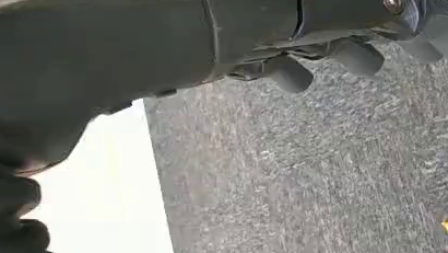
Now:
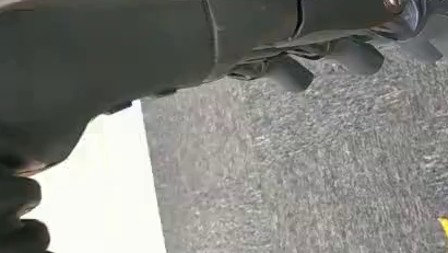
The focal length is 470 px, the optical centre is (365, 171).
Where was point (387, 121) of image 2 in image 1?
[387, 128]
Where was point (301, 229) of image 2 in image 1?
[308, 240]
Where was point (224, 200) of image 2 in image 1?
[232, 216]
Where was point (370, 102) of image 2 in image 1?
[370, 111]
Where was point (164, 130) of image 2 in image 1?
[171, 149]
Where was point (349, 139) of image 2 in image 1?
[351, 149]
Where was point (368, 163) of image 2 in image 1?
[371, 172]
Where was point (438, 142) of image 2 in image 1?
[438, 147]
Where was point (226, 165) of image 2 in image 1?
[233, 181]
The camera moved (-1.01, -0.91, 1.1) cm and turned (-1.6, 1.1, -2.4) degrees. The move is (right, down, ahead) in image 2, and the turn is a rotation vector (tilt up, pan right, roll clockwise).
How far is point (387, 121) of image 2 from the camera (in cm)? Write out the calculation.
Match in image 1: (387, 128)
Lens distortion: small
With the camera's turn undone = (387, 128) rotated by (1.6, -1.1, 2.4) degrees = (380, 116)
Disparity in x = 380 - 387 = -7 px, too small to triangulate
Estimated depth ~ 79.4 cm
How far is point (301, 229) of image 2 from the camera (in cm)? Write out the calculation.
Match in image 1: (308, 240)
Lens distortion: small
With the camera's turn undone = (308, 240) rotated by (1.6, -1.1, 2.4) degrees = (296, 224)
Disparity in x = 296 - 301 = -5 px, too small to triangulate
Estimated depth ~ 99.4 cm
